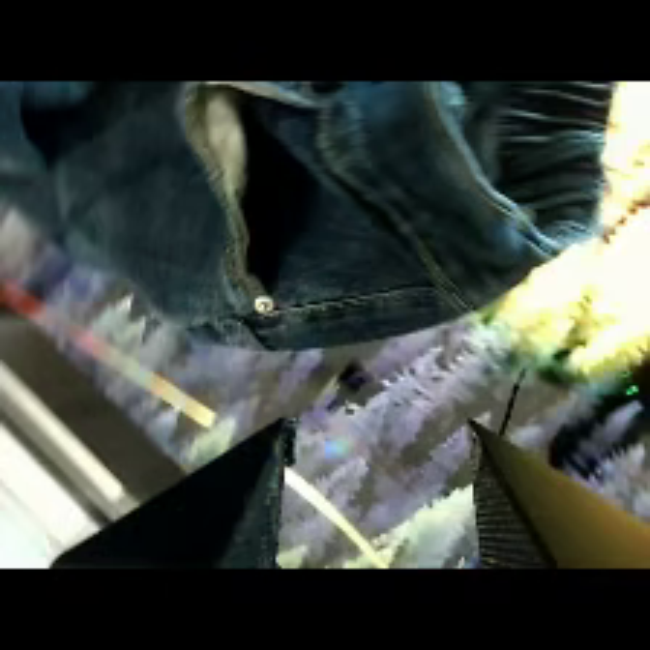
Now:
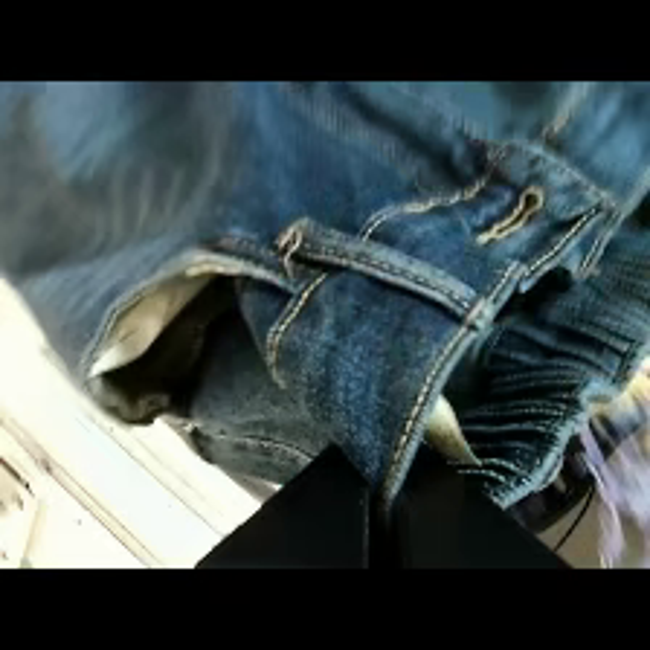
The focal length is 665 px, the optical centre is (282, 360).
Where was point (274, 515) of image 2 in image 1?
on the gripper
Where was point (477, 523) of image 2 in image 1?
on the gripper
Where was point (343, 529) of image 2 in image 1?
on the gripper
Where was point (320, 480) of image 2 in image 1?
on the gripper
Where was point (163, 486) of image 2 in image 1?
out of view
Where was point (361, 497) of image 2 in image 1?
on the gripper
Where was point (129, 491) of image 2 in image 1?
out of view
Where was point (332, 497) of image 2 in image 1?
on the gripper
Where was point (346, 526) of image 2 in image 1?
on the gripper
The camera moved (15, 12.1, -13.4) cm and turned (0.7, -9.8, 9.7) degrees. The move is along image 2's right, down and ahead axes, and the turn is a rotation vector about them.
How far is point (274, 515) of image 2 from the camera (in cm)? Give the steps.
In image 1: it moves with the camera, so can't triangulate
Estimated depth ~ 11.2 cm
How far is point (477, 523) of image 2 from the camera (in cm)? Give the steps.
In image 1: it moves with the camera, so can't triangulate
Estimated depth ~ 10.9 cm
